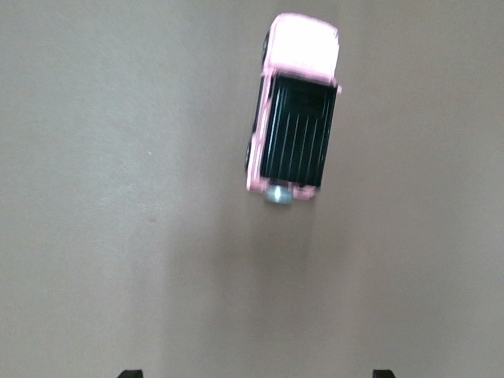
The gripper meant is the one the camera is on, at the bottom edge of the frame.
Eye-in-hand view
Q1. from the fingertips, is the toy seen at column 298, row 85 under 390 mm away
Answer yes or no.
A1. Yes.

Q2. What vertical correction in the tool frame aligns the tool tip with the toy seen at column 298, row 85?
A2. 146 mm up.

